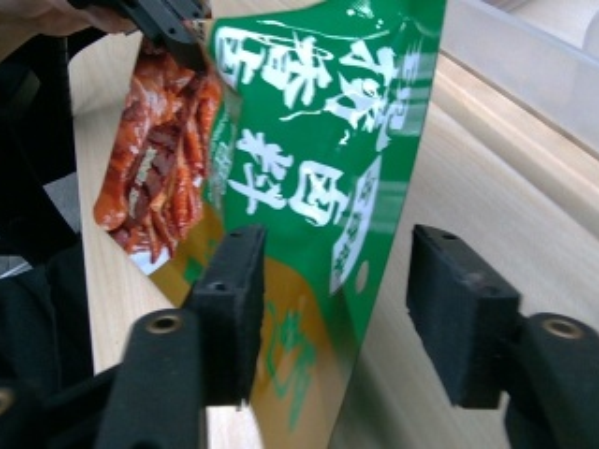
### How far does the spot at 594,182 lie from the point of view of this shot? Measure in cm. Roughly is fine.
About 18 cm.

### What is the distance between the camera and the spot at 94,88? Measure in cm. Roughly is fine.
It's about 39 cm away.

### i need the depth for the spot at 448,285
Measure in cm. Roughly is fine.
8 cm.

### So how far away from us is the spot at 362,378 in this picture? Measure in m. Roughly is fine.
Approximately 0.16 m.

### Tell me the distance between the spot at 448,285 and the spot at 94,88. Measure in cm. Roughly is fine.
I'd say 41 cm.

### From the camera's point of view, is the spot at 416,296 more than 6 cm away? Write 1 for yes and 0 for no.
1

